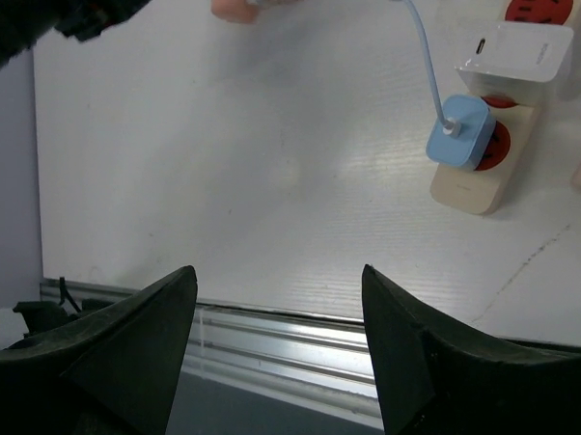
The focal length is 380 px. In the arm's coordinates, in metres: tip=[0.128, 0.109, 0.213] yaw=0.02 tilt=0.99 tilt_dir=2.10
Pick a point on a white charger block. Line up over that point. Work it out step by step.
White charger block: at (515, 62)
Going straight down, the gripper lands at: (435, 240)
Gap right in the picture ≈ 0.065 m
Gap up in the picture ≈ 0.107 m
Picture right, in the arm's axes = (cos(yaw), sin(yaw)) = (cos(0.02), sin(0.02)) = (1.000, 0.020)
Picture up, in the arm's axes = (-sin(yaw), cos(yaw)) = (-0.020, 1.000)
Move = gap right × picture right + gap up × picture up = 0.065 × (1.000, 0.020) + 0.107 × (-0.020, 1.000) = (0.063, 0.108) m
Target = tip + move = (0.128, 0.109) + (0.063, 0.108) = (0.191, 0.217) m
Distance to move = √(0.063² + 0.108²) = 0.125 m
Lined up already (within 0.02 m)? 0.125 ≥ 0.02, so no
